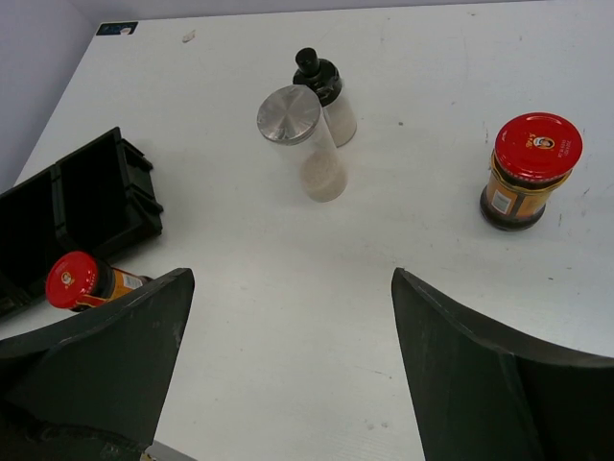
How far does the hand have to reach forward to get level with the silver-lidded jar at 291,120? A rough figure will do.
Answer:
0.25 m or so.
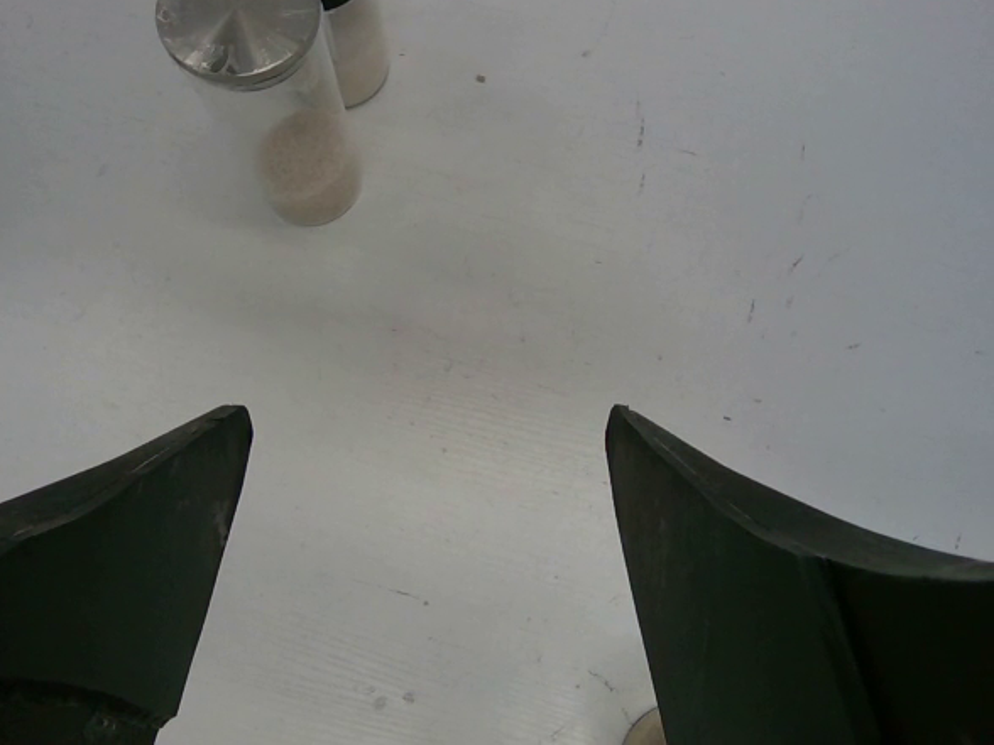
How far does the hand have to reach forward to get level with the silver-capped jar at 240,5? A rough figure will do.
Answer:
0.20 m or so.
